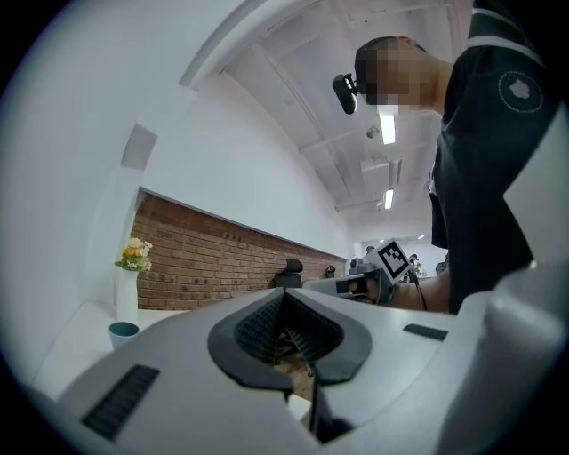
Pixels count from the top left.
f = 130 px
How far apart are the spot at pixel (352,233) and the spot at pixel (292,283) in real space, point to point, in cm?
376.3
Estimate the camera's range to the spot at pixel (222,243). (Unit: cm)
105.9
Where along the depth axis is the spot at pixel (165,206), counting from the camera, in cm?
73.0
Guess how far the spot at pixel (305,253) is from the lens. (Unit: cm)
215.5
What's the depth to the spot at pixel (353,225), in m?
4.512
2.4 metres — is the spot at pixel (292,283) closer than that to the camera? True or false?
True
